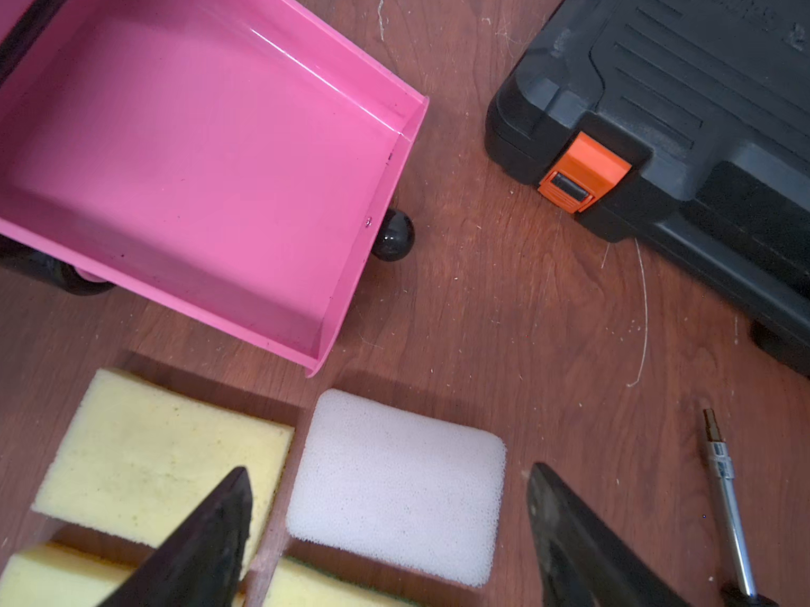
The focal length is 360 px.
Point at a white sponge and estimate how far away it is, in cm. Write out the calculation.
Position in the image: (400, 478)
Edges: (301, 459), (498, 513)
Apparent span = sqrt((498 - 301)^2 + (513 - 459)^2) = 204 px
Physical span: about 11.3 cm
Distance = focal length * physical span / apparent span = 360 * 11.3 / 204 = 19.9 cm
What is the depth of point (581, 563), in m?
0.073
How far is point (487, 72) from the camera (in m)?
0.309
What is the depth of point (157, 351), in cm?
22.4
